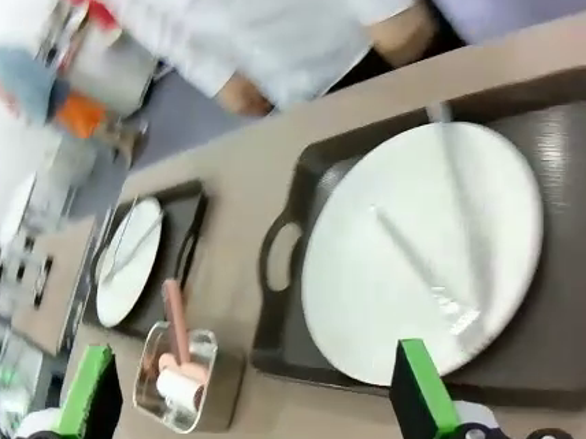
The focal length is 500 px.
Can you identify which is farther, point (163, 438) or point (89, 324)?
point (89, 324)

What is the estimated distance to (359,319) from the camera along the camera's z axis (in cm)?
48.3

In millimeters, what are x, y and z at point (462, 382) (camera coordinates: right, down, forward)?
(142, 135, 383)

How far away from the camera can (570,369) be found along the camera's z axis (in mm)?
320

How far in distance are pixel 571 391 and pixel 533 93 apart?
10.45 inches

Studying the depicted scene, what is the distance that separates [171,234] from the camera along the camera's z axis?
87.8cm

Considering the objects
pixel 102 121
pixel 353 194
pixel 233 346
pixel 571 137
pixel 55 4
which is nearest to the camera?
pixel 571 137

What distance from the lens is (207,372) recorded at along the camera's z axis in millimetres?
574

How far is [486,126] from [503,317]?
194mm

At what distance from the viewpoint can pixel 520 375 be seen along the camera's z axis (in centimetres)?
34.8

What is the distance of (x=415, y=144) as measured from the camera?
50.4 cm

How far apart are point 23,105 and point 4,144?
115.3 cm

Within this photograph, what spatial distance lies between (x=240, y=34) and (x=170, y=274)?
1.343ft

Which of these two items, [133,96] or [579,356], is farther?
[133,96]

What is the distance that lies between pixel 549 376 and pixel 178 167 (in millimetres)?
800

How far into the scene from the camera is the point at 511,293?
1.243ft

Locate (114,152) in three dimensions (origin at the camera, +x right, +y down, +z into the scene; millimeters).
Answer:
(-1796, -681, 4752)

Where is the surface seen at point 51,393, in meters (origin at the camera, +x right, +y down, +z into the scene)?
(-0.957, 0.697, 1.732)

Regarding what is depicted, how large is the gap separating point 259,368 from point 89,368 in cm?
47.0

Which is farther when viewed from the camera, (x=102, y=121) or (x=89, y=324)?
(x=102, y=121)

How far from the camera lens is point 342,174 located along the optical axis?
597 millimetres

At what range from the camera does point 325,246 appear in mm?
552

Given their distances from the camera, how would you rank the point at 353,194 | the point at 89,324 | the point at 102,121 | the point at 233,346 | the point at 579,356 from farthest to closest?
the point at 102,121 → the point at 89,324 → the point at 233,346 → the point at 353,194 → the point at 579,356
